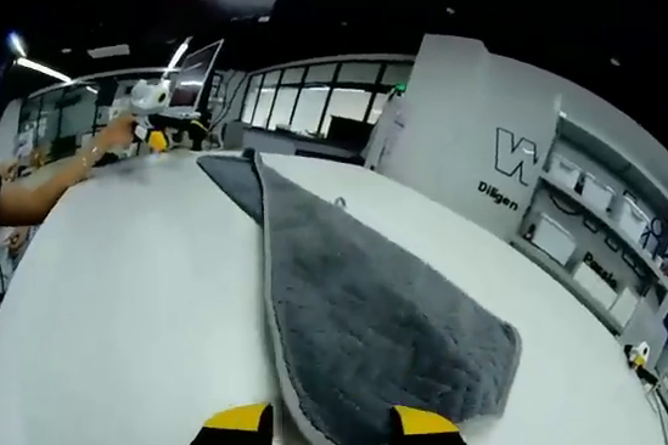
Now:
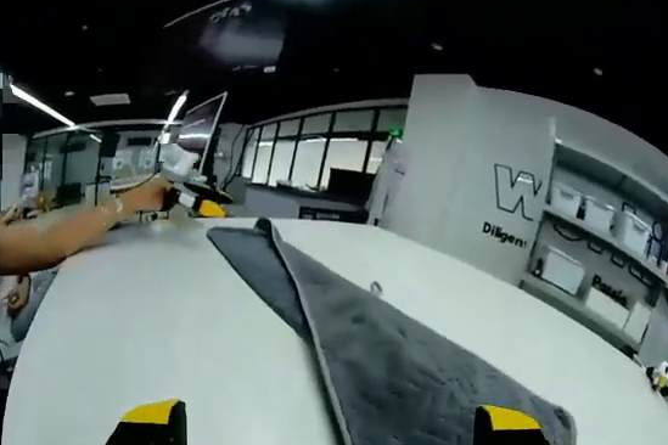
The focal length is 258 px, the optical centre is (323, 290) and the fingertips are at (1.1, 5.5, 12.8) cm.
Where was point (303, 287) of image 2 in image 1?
[268, 193]
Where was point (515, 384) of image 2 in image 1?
[456, 290]
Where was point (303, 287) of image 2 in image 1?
[268, 194]
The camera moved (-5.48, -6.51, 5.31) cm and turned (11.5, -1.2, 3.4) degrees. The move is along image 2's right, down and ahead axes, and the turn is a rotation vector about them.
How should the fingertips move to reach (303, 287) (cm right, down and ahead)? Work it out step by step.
Same point in image 1: (268, 193)
Lens distortion: too large to triangulate
Depth by eye ≈ 35.4 cm
Right of the camera = (x - centre x) × depth / focal length = (303 - 323) × 35.4 / 258 = -2.7 cm
Down from the camera = (y - centre y) × depth / focal length = (287 - 290) × 35.4 / 258 = -0.4 cm
From the fingertips = (right, down, depth) - fingertips = (-2.7, -0.4, 35.4) - (1.1, 5.5, 12.8) = (-3.8, -5.9, 22.6) cm
Between the fingers? no
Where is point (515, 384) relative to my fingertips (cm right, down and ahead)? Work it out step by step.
Same point in image 1: (456, 290)
Lens distortion: too large to triangulate
Depth by eye ≈ 23.2 cm
Right of the camera ≈ 23.1 cm
Down from the camera ≈ 11.4 cm
From the fingertips = (right, down, depth) - fingertips = (23.1, 11.4, 23.2) - (1.1, 5.5, 12.8) = (22.0, 5.9, 10.4) cm
Between the fingers? no
